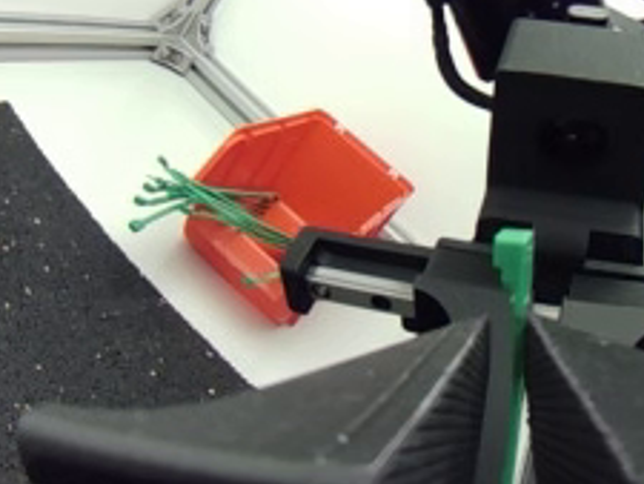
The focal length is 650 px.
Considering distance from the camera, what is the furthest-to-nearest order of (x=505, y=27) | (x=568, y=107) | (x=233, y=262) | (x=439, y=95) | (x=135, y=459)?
(x=439, y=95) → (x=233, y=262) → (x=505, y=27) → (x=568, y=107) → (x=135, y=459)

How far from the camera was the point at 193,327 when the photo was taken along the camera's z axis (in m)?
0.514

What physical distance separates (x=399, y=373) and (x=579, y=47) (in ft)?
0.385

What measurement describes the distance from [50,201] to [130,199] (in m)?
0.106

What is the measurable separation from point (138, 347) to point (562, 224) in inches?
14.45

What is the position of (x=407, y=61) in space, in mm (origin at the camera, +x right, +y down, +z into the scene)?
(104, -226, 789)

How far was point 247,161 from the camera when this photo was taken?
0.622 metres

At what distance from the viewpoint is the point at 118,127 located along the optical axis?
697 millimetres

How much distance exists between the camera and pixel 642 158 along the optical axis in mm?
155

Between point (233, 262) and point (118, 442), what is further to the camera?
point (233, 262)

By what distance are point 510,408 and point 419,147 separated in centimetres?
69.1

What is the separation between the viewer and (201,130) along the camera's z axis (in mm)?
812

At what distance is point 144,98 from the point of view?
778 millimetres

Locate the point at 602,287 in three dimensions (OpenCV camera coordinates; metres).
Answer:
(0.074, 0.014, 0.162)

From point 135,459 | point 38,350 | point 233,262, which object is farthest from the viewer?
point 233,262

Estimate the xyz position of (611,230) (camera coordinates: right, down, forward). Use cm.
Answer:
(7.8, -0.2, 16.4)

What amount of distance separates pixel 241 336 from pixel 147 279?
96 millimetres

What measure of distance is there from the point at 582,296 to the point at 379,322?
556 mm

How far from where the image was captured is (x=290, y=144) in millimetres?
698

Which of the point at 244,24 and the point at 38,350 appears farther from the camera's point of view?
the point at 244,24

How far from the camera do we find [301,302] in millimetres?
208

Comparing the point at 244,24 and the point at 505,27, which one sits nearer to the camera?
the point at 505,27

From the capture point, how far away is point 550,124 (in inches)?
6.23
